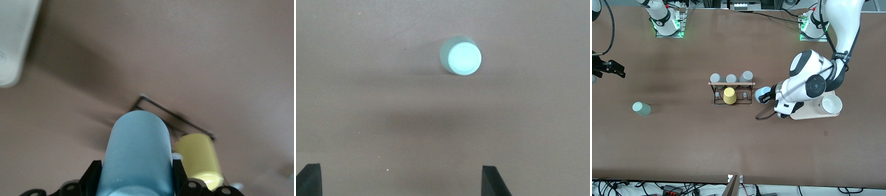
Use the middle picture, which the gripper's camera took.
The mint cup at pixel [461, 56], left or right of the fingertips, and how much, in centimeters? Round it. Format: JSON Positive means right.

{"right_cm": 8}

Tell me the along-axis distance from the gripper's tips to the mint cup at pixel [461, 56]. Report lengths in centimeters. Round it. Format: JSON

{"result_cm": 29}

